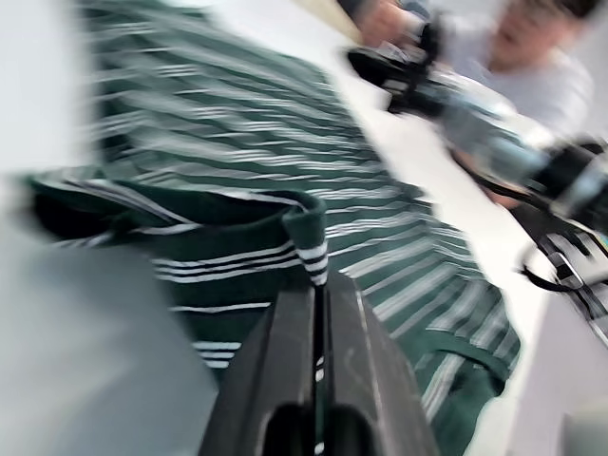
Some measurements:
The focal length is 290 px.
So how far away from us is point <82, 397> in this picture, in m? roughly 0.109 m
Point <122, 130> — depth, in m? roughly 0.169 m
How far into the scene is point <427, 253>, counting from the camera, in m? roughly 0.300 m
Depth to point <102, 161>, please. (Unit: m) roughly 0.156 m
